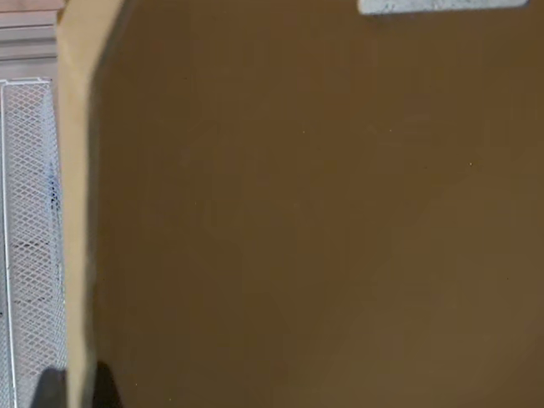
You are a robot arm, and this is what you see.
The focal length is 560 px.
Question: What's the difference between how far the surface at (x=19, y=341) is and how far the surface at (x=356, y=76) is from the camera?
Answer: 40 centimetres.

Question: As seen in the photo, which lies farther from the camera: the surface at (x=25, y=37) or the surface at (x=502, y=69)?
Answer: The surface at (x=25, y=37).

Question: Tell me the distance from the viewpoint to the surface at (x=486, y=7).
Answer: 17 centimetres.

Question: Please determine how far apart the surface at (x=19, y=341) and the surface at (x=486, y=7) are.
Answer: 53 centimetres.

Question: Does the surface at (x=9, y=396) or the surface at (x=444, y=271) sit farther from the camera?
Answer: The surface at (x=9, y=396).

